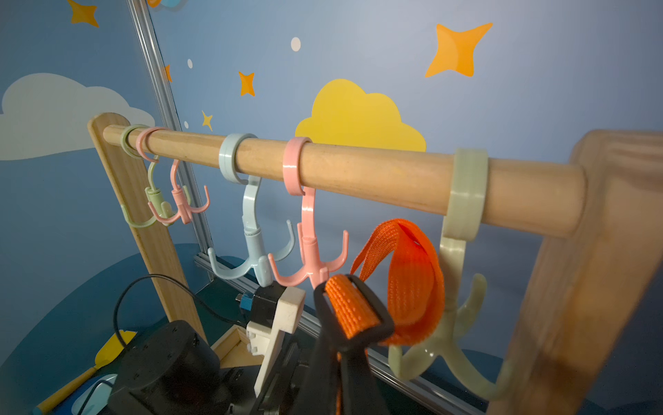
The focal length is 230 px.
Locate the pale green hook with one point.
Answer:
(451, 266)

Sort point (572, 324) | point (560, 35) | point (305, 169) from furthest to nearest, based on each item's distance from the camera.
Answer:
point (560, 35) > point (305, 169) > point (572, 324)

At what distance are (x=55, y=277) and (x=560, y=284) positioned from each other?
3.065ft

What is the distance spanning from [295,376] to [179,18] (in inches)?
28.56

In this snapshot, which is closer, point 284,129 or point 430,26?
point 430,26

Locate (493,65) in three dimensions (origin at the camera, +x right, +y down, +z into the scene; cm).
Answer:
(19.7, -14.9, 28.1)

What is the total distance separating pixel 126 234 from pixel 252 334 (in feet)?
2.254

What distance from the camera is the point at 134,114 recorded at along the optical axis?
25.71 inches

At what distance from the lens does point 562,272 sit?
0.320 ft

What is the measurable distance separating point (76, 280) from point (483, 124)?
0.970 m

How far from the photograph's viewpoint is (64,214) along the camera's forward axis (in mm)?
577

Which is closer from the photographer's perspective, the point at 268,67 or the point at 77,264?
the point at 268,67

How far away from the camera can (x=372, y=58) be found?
0.353 m

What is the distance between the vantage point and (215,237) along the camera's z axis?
0.846 m

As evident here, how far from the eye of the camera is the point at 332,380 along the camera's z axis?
0.209 ft

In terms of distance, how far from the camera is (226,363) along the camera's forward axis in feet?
1.964

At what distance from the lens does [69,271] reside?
0.600 m

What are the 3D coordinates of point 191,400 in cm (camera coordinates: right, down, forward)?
(-13.0, 17.6, 21.5)
